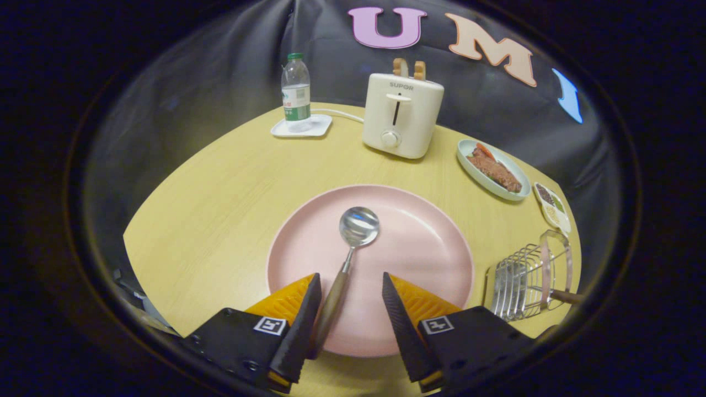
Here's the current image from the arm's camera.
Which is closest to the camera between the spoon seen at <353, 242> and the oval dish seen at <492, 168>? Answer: the spoon
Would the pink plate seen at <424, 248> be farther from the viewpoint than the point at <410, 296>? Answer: yes
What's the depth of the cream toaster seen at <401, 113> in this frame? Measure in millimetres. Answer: ~246mm
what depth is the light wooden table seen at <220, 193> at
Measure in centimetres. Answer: ~24.3cm
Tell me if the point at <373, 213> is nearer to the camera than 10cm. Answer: no
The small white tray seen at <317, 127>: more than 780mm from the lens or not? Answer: no
